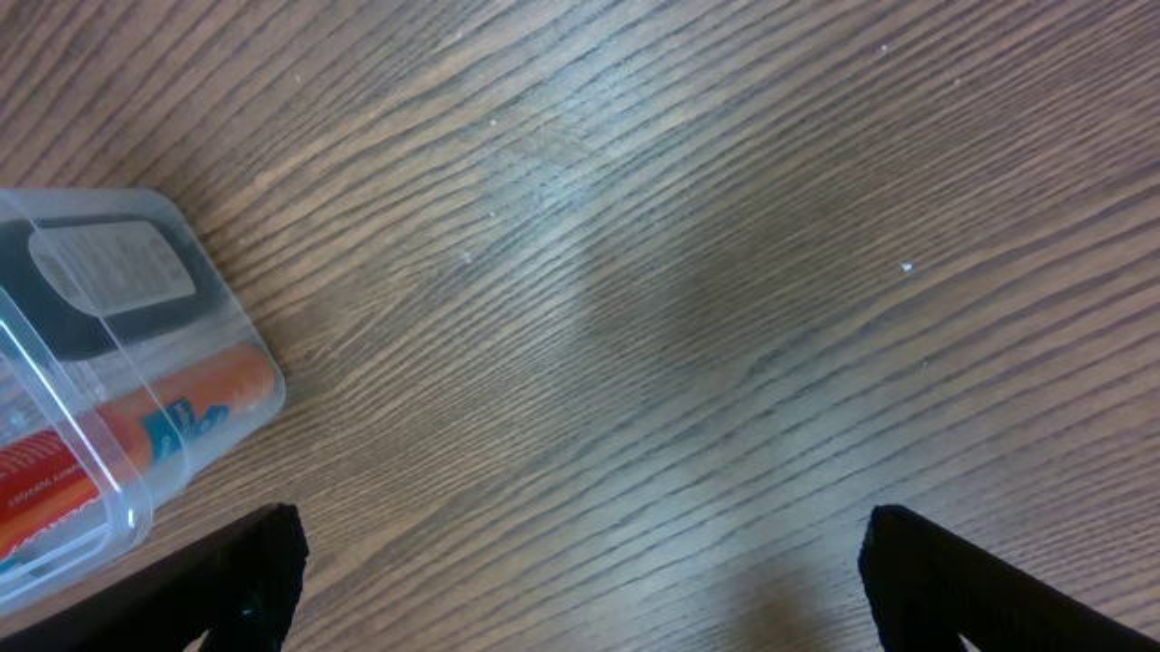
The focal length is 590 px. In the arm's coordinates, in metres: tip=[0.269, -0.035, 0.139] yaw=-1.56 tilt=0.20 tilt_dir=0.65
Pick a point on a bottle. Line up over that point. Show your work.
Bottle: pixel (98, 268)
Spot straight below the gripper: (620, 311)
Error right in the picture ≈ -0.181 m
Error up in the picture ≈ 0.023 m
Picture right, in the arm's axes = (cos(yaw), sin(yaw)) = (cos(-1.56), sin(-1.56)) = (0.011, -1.000)
Picture up, in the arm's axes = (-sin(yaw), cos(yaw)) = (1.000, 0.011)
Move = error right · picture right + error up · picture up = -0.181 · (0.011, -1.000) + 0.023 · (1.000, 0.011) = (0.021, 0.181) m
Goal = tip + move = (0.269, -0.035) + (0.021, 0.181) = (0.290, 0.146) m
Distance to move = √(0.021² + 0.181²) = 0.182 m
Lined up before the move (within 0.02 m)? 0.182 ≥ 0.02, so no
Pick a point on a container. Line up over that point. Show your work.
Container: pixel (142, 381)
Spot straight below the gripper: (620, 311)
Error right in the picture ≈ -0.157 m
Error up in the picture ≈ -0.011 m
Picture right, in the arm's axes = (cos(yaw), sin(yaw)) = (cos(-1.56), sin(-1.56)) = (0.011, -1.000)
Picture up, in the arm's axes = (-sin(yaw), cos(yaw)) = (1.000, 0.011)
Move = error right · picture right + error up · picture up = -0.157 · (0.011, -1.000) + (-0.011) · (1.000, 0.011) = (-0.013, 0.157) m
Goal = tip + move = (0.269, -0.035) + (-0.013, 0.157) = (0.256, 0.122) m
Distance to move = √((-0.013)² + 0.157²) = 0.158 m
Lined up before the move (within 0.02 m)? 0.158 ≥ 0.02, so no
